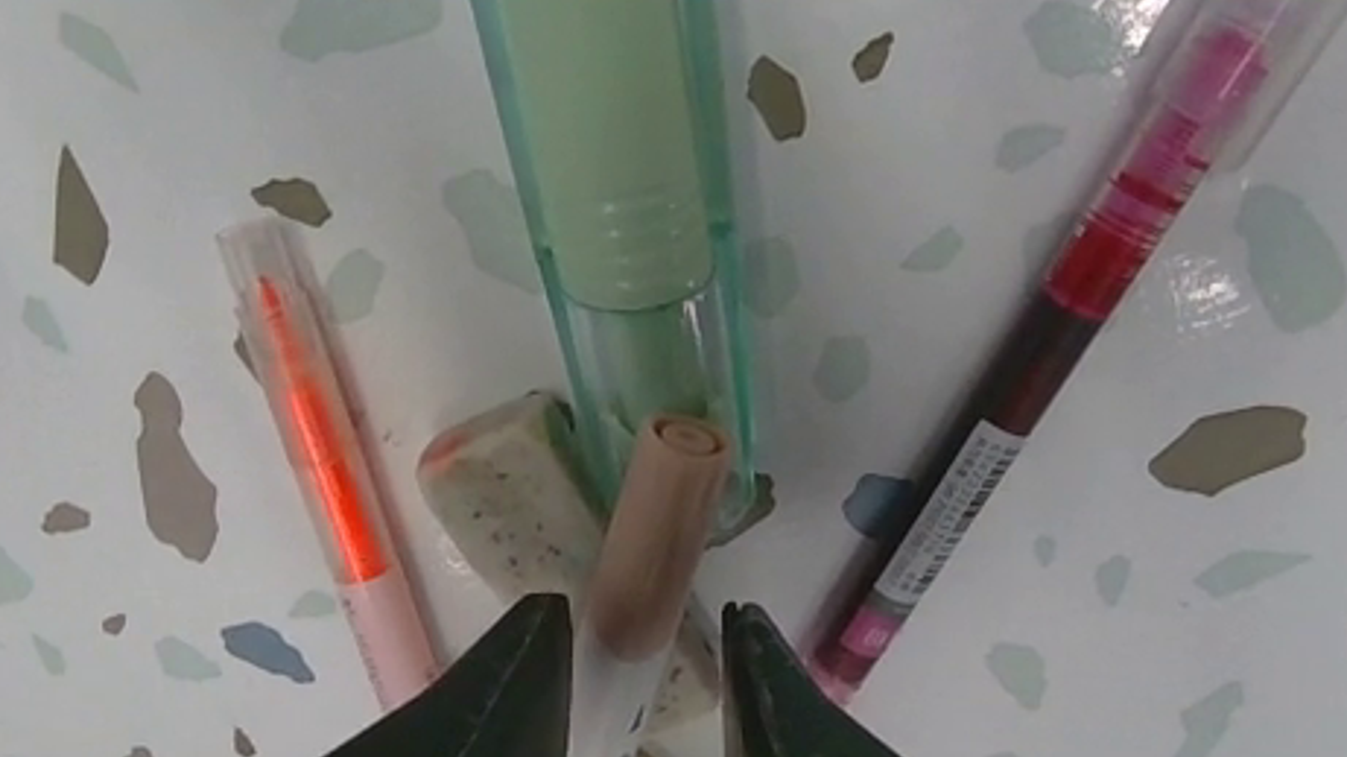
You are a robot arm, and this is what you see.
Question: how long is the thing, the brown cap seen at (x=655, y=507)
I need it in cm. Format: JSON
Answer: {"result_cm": 3.3}

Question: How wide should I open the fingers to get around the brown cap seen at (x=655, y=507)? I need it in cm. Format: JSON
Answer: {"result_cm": 1.2}

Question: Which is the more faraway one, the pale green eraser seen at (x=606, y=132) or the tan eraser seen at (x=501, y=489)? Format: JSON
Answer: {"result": "tan eraser"}

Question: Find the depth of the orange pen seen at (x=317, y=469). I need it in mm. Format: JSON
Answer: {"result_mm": 160}

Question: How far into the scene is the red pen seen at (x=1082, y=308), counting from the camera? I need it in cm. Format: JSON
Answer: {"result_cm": 13.9}

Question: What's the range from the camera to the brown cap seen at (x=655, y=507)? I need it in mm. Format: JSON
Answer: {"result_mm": 140}

